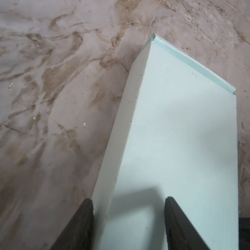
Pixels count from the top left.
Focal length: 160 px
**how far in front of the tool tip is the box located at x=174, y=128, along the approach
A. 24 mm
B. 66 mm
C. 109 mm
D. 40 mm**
D.

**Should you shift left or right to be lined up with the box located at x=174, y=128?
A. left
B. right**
B.

